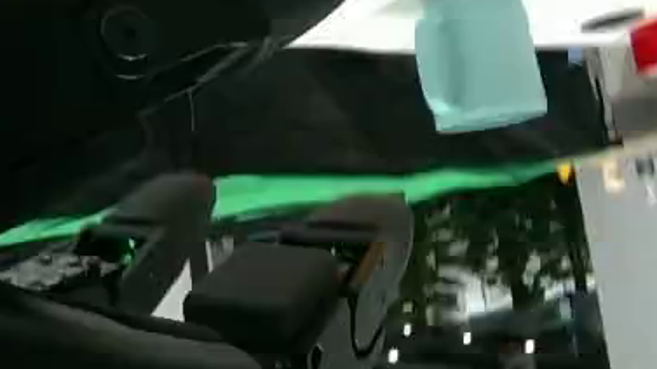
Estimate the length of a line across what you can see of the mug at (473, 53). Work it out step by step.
Actual size ≈ 8.1 cm
Edges: (418, 66), (531, 40)
Size in pixels = √((531 − 418)² + (66 − 40)²) = 116 px
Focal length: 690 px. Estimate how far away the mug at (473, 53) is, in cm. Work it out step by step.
Depth = focal length × actual size ÷ size in pixels = 690 × 8.1 ÷ 116 = 48.2 cm
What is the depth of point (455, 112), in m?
0.46
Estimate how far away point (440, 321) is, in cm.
506.1
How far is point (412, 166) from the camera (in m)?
1.00
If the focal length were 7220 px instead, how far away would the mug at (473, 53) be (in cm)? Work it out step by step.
Depth = focal length × actual size ÷ size in pixels = 7220 × 8.1 ÷ 116 = 504.2 cm
